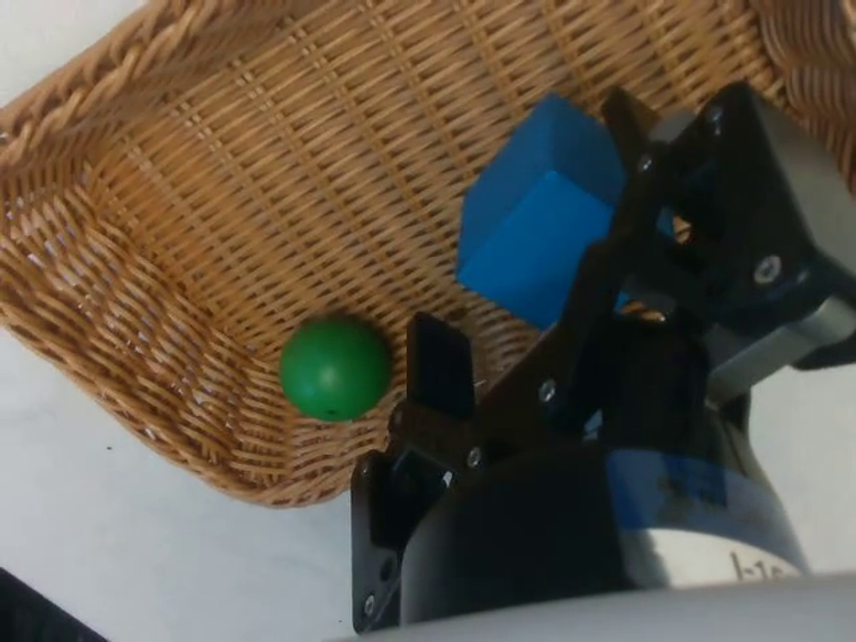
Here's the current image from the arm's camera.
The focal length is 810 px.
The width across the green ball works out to 45 mm.
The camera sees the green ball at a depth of 312 mm.
